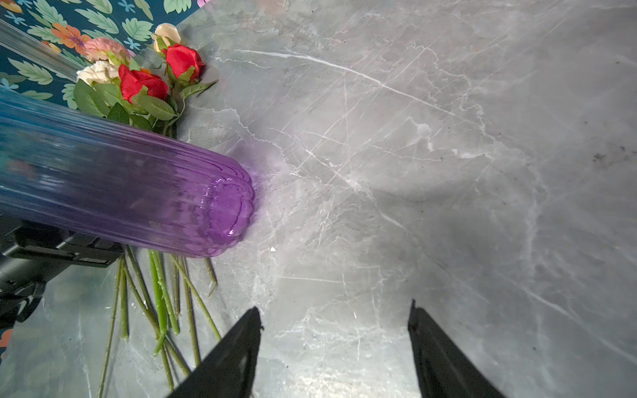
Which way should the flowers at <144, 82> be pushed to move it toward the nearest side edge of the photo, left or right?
Left.
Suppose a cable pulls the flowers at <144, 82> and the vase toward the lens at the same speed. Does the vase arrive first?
Yes.
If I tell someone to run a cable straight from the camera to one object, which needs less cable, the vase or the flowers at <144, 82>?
The vase.
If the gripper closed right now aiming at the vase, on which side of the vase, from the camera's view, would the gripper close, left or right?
Right.
